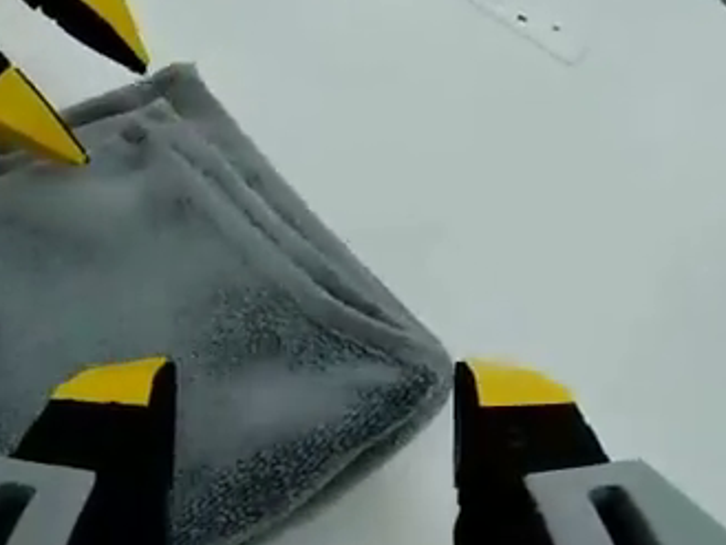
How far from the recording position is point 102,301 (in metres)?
0.140

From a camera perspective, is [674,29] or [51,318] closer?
[51,318]

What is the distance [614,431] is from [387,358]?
0.124m

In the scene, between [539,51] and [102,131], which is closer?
[102,131]

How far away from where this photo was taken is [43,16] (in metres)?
0.247

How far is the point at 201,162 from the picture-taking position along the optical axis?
7.24 inches

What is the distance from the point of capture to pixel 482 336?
7.76 inches

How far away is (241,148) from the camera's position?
193 millimetres

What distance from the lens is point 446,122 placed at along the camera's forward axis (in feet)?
0.843

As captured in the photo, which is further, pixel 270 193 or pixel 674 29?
pixel 674 29

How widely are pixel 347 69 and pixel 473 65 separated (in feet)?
0.300

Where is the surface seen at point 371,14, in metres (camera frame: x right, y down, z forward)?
(0.010, -0.186, 0.303)

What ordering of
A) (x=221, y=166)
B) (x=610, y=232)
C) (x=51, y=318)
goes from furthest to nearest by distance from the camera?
1. (x=610, y=232)
2. (x=221, y=166)
3. (x=51, y=318)

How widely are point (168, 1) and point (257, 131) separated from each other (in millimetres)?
155

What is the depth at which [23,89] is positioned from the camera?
0.121m

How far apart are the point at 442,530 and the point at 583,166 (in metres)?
0.216

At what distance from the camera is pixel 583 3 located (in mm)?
390

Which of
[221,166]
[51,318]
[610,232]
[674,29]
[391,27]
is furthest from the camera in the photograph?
[674,29]

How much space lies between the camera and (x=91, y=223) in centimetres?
15.6

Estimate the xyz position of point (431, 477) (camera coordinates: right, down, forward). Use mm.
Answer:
(27, 80, 166)

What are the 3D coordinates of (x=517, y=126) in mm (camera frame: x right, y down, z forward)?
(97, -84, 266)

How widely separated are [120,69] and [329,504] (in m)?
0.257

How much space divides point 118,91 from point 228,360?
0.150 m
